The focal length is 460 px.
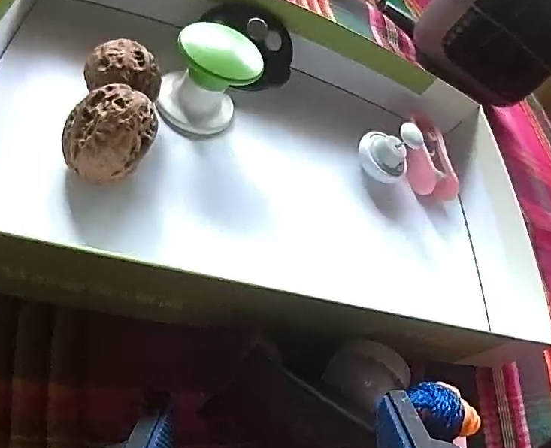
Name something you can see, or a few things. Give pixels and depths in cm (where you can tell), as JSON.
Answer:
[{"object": "small white knob", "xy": [382, 152], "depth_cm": 20.2}, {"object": "green-capped white stand", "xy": [207, 74], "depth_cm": 15.1}, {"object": "pink clip", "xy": [429, 156]}]

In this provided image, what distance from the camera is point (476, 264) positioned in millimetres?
226

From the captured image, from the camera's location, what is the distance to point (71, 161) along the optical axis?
5.04 inches

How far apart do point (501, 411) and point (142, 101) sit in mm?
199

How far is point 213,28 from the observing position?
162mm

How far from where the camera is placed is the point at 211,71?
0.151m

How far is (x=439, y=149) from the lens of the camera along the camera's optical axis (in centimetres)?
23.0

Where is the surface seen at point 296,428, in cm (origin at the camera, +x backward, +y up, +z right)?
(-11.4, -5.4, 0.6)

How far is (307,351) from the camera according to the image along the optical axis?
14.7 centimetres

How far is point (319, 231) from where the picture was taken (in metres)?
0.180

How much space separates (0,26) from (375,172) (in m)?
0.165

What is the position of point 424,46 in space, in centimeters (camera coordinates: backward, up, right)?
(-32.0, 13.6, 11.1)

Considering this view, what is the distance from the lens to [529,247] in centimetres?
19.7

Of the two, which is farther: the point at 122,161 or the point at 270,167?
the point at 270,167

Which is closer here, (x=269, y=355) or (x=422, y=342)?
(x=269, y=355)

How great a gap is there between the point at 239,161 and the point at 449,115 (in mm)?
143

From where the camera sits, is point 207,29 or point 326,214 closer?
point 207,29

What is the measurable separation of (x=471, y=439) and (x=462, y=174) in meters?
0.145
